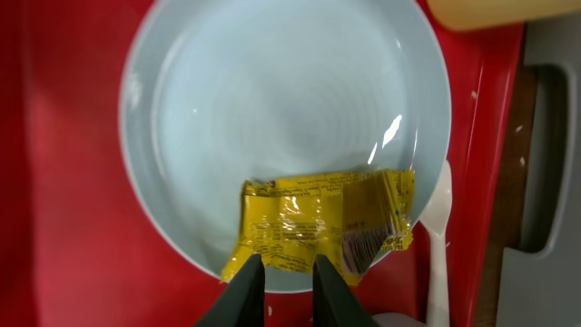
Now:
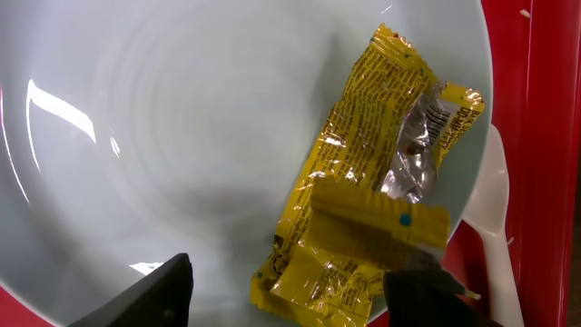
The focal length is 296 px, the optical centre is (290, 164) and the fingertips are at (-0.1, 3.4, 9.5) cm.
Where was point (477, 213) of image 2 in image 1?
[430, 217]
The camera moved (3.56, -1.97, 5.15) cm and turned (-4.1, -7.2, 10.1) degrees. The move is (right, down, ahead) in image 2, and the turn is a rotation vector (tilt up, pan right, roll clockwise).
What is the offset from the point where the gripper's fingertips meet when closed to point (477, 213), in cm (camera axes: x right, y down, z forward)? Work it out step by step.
Match in image 1: (430, 217)
Lens distortion: small
With the camera's turn undone = (430, 217) rotated by (4.1, 7.2, -10.1) degrees = (483, 168)
Disparity in y = 168 − 213 = -45 px
Pixels from centre = 168 − 164 = 4 px
Depth = (focal length × move down − pixels from centre × move ahead) / disparity = (296 × (-1.97) − 4 × 5.15) / (-45) = (-583.12 − 20.6) / (-45) = -603.72 / (-45) = 13.4 cm
Right of the camera = (x − centre x) × depth / focal length = (477 − 290) × 13.4 / 296 = 8.5 cm
Down from the camera = (y − centre y) × depth / focal length = (213 − 164) × 13.4 / 296 = 2.2 cm
Offset = (right, down, depth) − fingertips = (8.5, 2.2, 13.4) − (-0.1, 3.4, 9.5) = (8.6, -1.2, 3.9) cm
Between the fingers? no
